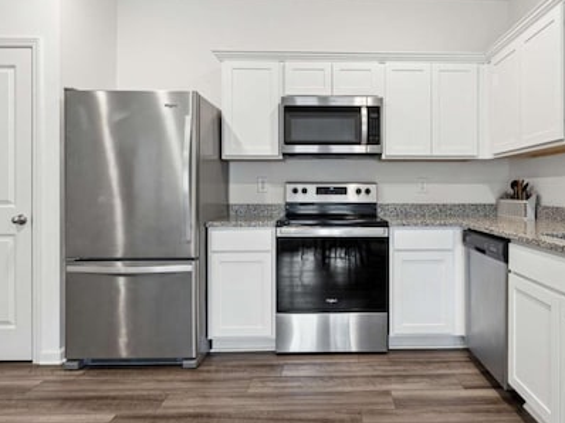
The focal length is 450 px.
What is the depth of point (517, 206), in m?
3.320
